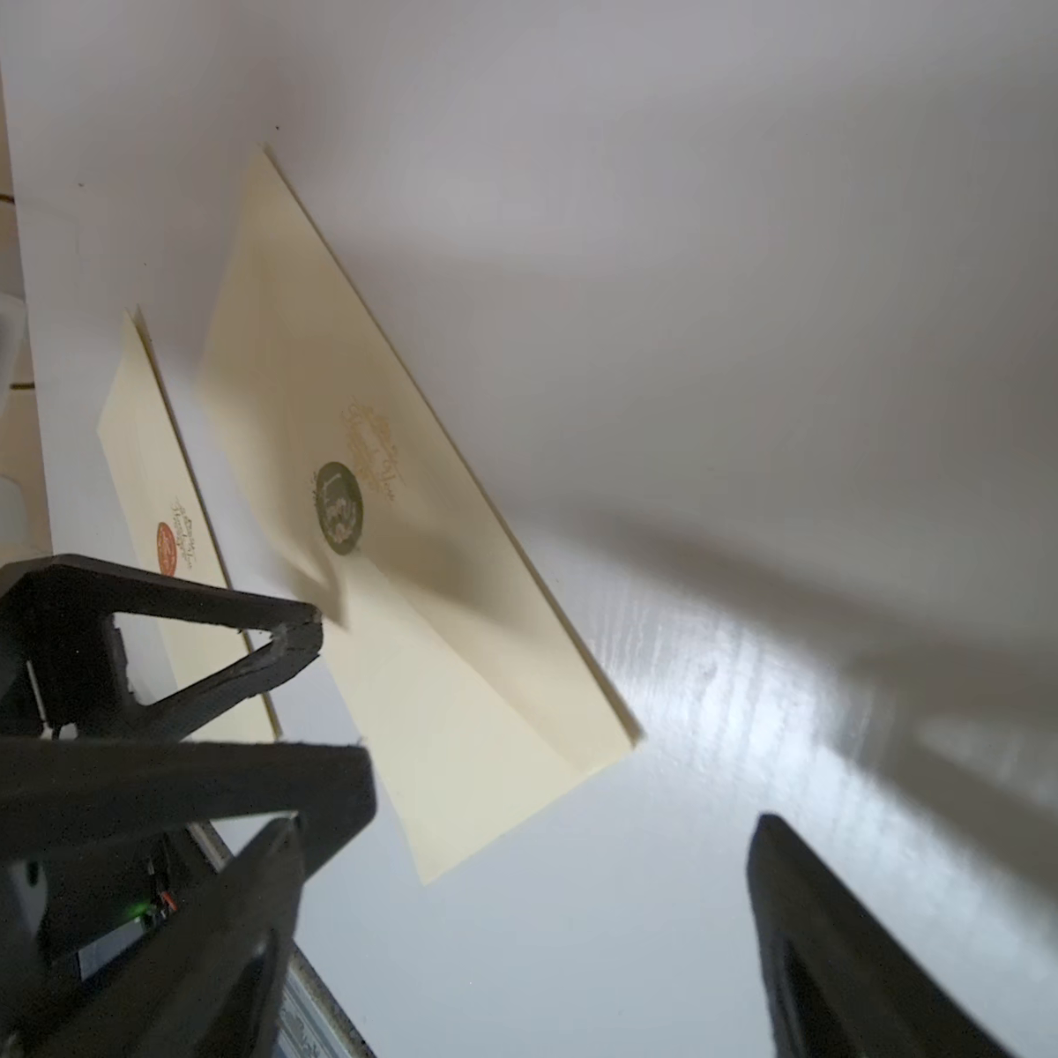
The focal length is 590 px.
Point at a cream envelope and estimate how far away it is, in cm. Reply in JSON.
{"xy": [481, 711], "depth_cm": 16.9}
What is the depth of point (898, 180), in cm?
9.0
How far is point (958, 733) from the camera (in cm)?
9.6
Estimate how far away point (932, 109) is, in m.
0.09
